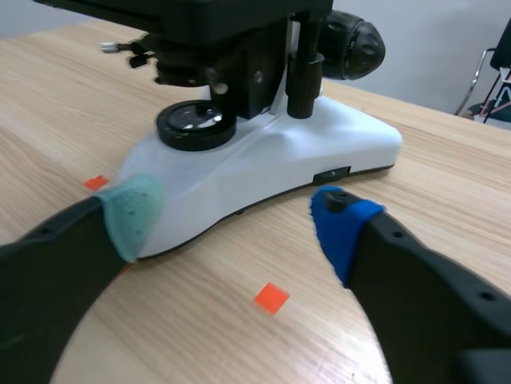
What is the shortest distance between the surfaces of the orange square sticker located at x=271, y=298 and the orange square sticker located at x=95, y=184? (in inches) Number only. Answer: 7.7
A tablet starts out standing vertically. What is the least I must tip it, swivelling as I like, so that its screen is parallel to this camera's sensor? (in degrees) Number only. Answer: 42
